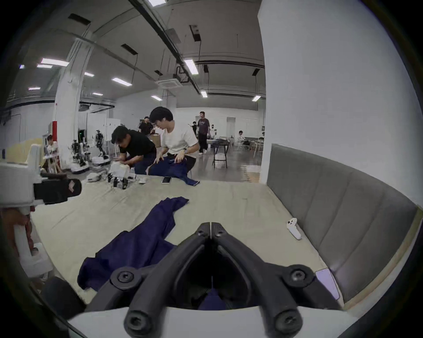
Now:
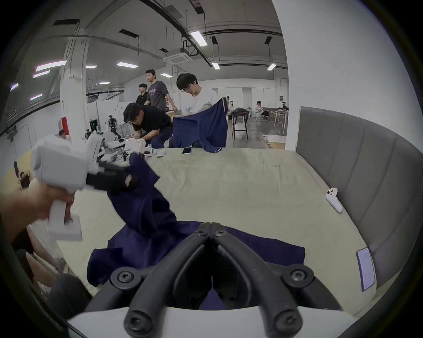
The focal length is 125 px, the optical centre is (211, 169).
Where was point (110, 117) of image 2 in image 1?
[98, 132]
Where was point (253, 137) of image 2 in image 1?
[233, 166]
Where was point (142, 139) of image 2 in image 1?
[127, 165]
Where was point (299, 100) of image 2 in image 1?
[272, 137]
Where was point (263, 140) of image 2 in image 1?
[241, 169]
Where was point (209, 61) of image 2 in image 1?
[198, 89]
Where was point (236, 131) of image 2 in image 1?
[216, 161]
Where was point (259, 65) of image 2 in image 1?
[244, 96]
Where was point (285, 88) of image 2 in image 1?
[267, 119]
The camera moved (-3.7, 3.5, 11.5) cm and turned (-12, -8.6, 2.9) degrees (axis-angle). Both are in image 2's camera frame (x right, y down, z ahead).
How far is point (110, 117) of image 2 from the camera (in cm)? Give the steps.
In image 1: (98, 132)
Lens distortion: too large to triangulate
Depth by eye ≈ 298.2 cm
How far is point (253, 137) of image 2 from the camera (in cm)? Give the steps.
In image 1: (233, 166)
Lens distortion: small
Without the rotation = (233, 166) rotated by (12, 8.6, -2.9) degrees = (253, 137)
Disparity in x = 253 − 253 = 0 px, too small to triangulate
Depth by eye ≈ 323.5 cm
